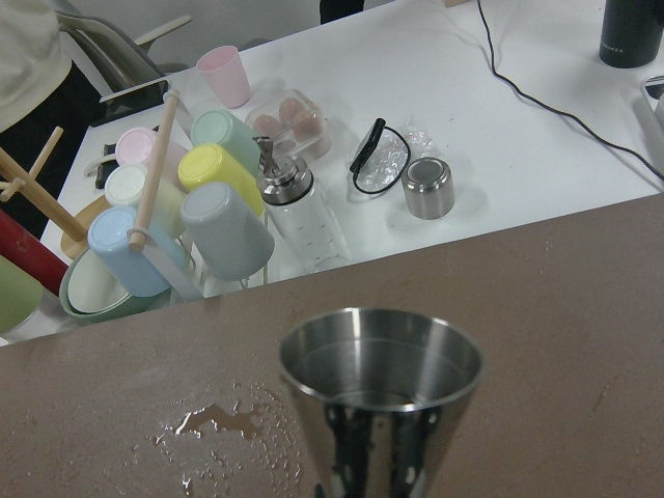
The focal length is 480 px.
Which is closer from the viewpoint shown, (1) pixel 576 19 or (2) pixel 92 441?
(2) pixel 92 441

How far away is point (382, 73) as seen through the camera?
79.0 cm

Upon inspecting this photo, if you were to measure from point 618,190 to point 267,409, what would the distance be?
17.07 inches

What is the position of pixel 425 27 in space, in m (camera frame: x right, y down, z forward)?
(0.162, -0.389, 0.836)

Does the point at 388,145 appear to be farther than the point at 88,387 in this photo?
Yes

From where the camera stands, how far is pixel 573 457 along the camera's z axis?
29.3 centimetres

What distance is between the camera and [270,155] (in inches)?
16.30

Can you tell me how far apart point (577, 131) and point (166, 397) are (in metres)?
0.551

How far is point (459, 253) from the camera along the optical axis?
40.5cm

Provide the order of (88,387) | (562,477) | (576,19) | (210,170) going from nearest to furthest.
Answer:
(562,477) < (88,387) < (210,170) < (576,19)

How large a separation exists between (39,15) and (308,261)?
825 mm

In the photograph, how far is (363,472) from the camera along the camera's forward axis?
0.176 meters

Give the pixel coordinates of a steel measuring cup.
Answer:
[381, 399]

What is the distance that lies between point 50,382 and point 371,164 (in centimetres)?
44.4

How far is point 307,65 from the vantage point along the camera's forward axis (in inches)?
34.24

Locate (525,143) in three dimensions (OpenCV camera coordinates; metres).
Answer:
(0.242, -0.136, 0.605)

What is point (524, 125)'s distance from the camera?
62.6cm

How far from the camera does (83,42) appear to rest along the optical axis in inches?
43.04

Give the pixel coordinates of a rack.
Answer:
(156,174)
